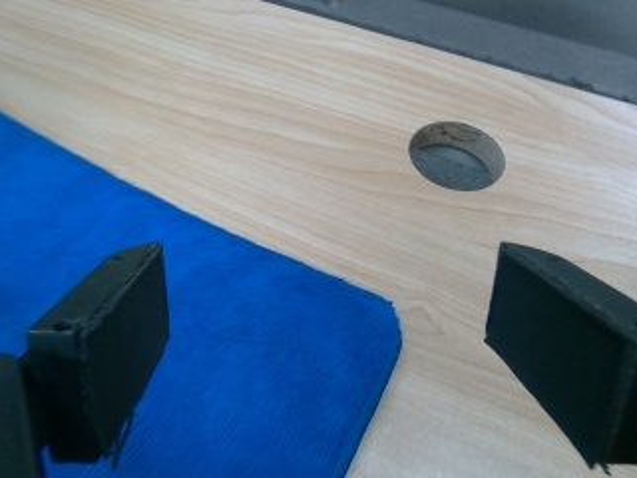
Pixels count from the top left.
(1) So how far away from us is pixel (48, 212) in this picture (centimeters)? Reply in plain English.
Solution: Looking through the camera, pixel (48, 212) is about 20.0cm away.
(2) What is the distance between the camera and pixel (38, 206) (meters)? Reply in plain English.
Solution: From the viewpoint of this photo, pixel (38, 206) is 0.202m away.
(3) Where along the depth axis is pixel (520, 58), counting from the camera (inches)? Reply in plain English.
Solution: In camera coordinates, pixel (520, 58) has a depth of 48.2in.
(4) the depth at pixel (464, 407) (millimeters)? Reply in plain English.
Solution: The depth of pixel (464, 407) is 164mm.
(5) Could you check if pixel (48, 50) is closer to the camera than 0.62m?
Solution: yep
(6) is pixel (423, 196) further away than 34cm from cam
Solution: nope
